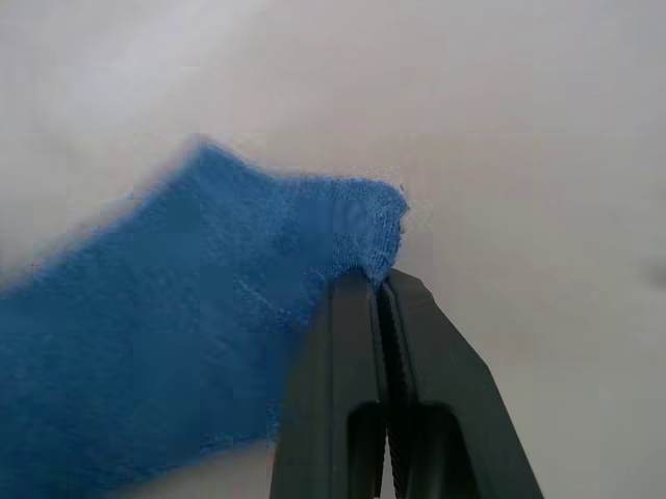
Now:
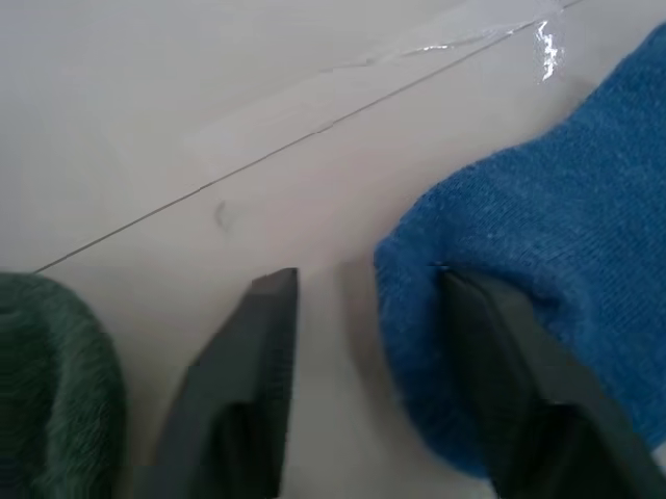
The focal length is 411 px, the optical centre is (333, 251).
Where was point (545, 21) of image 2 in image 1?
out of view
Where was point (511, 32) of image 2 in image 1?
out of view
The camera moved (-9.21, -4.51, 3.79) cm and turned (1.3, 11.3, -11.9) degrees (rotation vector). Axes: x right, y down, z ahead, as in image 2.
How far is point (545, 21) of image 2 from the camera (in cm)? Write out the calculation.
Match in image 1: out of view, so can't triangulate
Estimated depth ≈ 15.9 cm
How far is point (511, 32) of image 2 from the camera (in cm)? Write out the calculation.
Match in image 1: out of view, so can't triangulate
Estimated depth ≈ 15.5 cm
